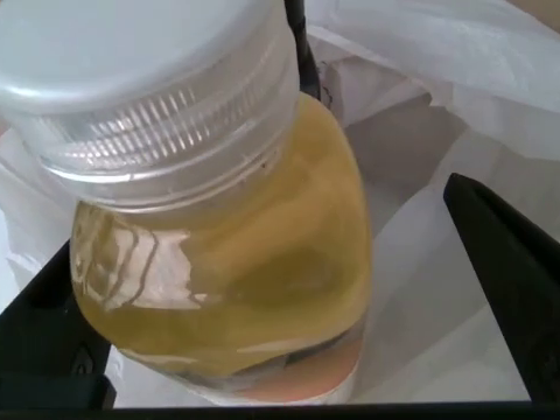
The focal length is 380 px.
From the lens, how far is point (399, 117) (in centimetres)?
25.2

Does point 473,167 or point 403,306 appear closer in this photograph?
point 403,306

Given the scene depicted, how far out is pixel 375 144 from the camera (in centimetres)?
24.2

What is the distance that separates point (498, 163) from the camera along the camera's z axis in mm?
210

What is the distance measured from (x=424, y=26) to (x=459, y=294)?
0.131 metres

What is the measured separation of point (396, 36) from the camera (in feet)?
0.660

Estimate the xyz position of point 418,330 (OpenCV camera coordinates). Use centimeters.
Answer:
(5.8, 5.1, 16.4)

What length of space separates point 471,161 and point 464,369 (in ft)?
0.404

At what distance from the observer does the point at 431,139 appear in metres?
0.237

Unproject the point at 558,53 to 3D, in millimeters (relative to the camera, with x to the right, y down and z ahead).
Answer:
(111, -63, 157)

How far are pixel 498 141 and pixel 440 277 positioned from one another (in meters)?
0.092

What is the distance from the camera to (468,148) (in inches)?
8.89

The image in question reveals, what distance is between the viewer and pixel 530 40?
0.165 meters

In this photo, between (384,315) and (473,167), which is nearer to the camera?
(384,315)

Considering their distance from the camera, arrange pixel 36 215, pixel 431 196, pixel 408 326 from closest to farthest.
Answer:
pixel 36 215
pixel 408 326
pixel 431 196

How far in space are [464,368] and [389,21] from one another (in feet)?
0.541

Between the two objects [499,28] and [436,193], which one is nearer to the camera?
[499,28]

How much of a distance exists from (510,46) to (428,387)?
0.485 ft

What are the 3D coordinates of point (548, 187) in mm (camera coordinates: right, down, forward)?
(123, -10, 180)

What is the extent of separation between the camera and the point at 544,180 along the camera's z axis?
18.4cm

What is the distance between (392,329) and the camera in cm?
16.9

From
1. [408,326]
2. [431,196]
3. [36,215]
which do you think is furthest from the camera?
[431,196]

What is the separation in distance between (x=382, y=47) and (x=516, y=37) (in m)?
0.063
